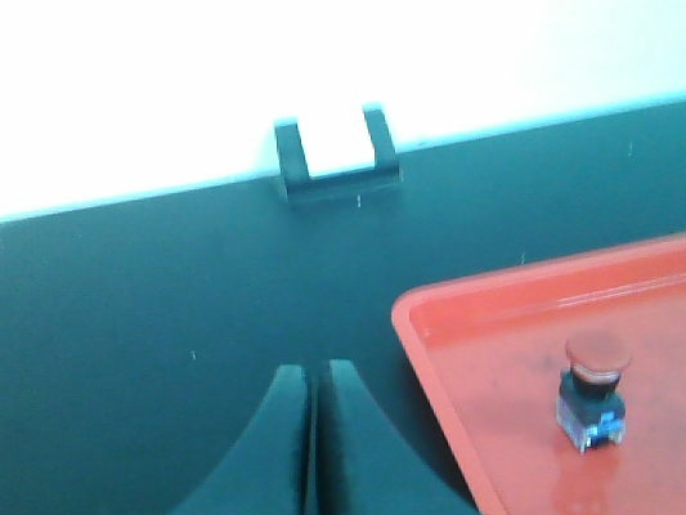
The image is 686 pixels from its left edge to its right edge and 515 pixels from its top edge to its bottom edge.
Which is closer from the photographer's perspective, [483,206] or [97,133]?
[483,206]

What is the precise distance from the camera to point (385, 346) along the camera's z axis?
540mm

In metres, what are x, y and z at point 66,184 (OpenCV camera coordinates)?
(-0.361, -0.095, 0.817)

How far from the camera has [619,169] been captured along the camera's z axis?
0.77 m

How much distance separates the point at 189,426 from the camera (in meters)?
0.49

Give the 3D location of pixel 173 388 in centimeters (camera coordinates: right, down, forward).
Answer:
(-14.1, 10.8, 52.4)

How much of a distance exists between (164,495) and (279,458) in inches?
15.63

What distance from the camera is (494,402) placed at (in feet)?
1.56

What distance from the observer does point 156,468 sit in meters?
0.46

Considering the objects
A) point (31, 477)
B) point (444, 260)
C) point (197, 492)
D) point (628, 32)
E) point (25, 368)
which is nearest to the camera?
point (197, 492)

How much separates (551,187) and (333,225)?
25.8 centimetres

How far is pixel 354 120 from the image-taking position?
0.82 m

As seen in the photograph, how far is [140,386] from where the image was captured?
1.734 ft

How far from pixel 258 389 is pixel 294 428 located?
0.44 meters

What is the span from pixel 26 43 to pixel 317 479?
2.513 ft

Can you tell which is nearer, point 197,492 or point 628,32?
point 197,492

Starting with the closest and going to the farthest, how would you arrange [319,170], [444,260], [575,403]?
[575,403] < [444,260] < [319,170]

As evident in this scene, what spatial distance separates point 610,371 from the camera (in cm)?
39.4

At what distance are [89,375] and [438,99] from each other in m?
0.56

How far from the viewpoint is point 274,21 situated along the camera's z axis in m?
0.76

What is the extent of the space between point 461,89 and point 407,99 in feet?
0.24

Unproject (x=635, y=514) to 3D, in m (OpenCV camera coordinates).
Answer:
(0.173, 0.153, 0.392)

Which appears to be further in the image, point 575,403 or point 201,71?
point 201,71
